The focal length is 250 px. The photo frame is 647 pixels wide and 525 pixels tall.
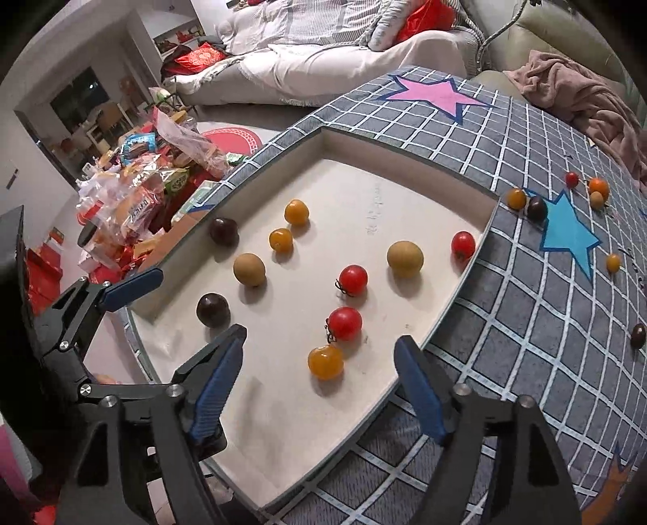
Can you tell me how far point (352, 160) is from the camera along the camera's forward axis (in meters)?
0.254

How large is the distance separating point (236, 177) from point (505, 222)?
1.007ft

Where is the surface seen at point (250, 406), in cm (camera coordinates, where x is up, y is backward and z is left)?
(-9.5, -16.0, 4.8)

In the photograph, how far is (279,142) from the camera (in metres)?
0.303

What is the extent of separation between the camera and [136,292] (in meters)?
0.150

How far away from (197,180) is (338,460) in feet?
2.363

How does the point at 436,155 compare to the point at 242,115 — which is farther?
the point at 242,115

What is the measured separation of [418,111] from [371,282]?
1.005ft

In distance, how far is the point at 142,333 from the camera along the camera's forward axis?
0.604 feet

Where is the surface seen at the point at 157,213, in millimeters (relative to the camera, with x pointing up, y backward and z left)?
(152, -502, 389)

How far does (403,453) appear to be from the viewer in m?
0.128

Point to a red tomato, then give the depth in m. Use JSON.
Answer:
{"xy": [344, 323], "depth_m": 0.156}

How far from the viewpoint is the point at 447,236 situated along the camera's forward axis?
0.628 ft

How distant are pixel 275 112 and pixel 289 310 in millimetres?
1786

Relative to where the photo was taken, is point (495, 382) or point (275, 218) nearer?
point (495, 382)

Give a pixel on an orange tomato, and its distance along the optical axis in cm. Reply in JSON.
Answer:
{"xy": [326, 362], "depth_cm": 14.8}

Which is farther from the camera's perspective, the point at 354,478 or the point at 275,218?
the point at 275,218

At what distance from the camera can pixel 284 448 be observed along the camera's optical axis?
5.58 inches

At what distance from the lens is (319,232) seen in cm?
21.7
